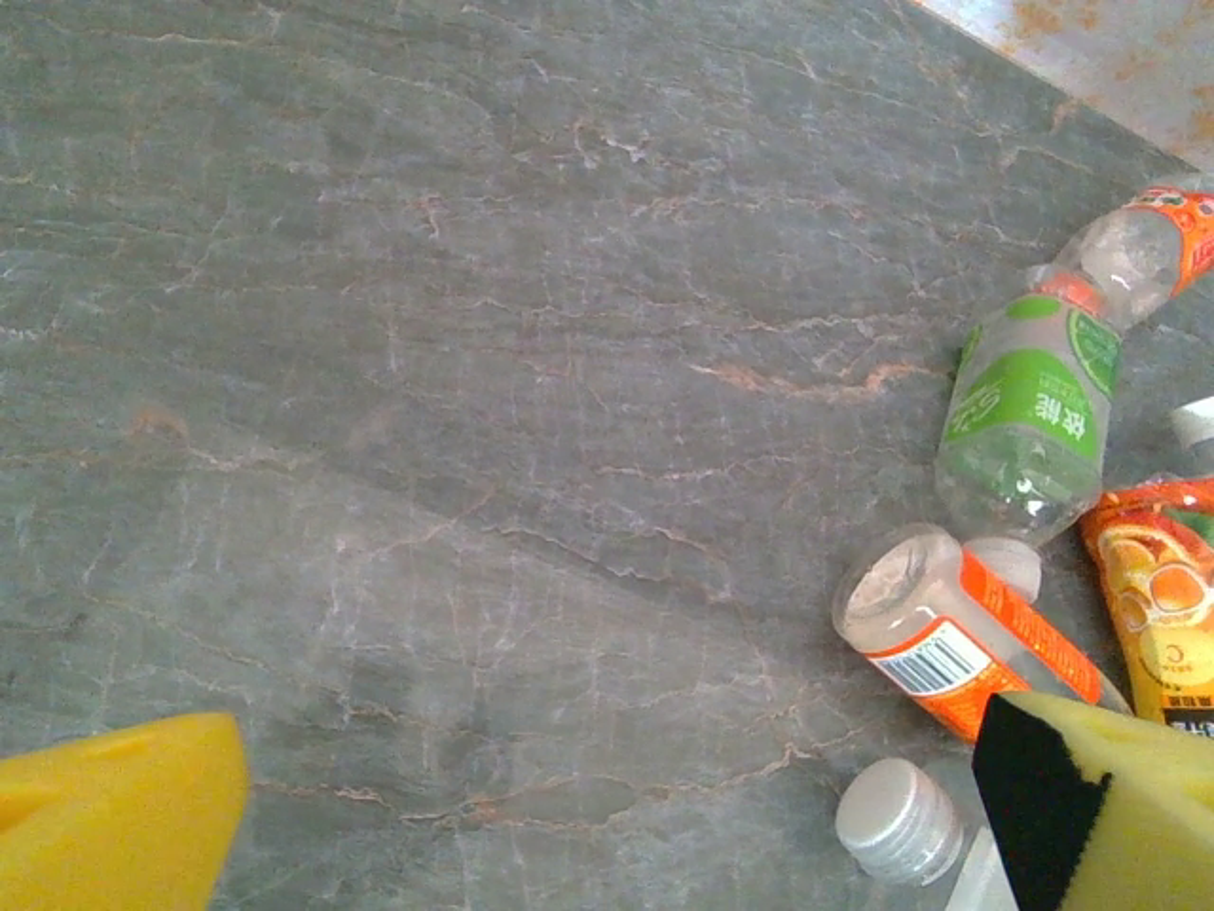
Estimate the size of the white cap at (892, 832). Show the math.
Physical size ≈ 4.1 cm
Edges: (860, 866), (940, 785)
Apparent size = √((940 − 860)² + (866 − 785)²) = 114 px
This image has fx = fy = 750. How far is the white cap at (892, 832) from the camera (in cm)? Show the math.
Depth = focal length × physical size / apparent size = 750 × 4.1 / 114 = 27.0 cm
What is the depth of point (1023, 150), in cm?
45.8
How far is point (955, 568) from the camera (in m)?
0.272
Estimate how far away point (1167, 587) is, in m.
0.322
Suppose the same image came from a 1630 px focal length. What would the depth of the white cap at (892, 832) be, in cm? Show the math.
Depth = focal length × physical size / apparent size = 1630 × 4.1 / 114 = 58.6 cm
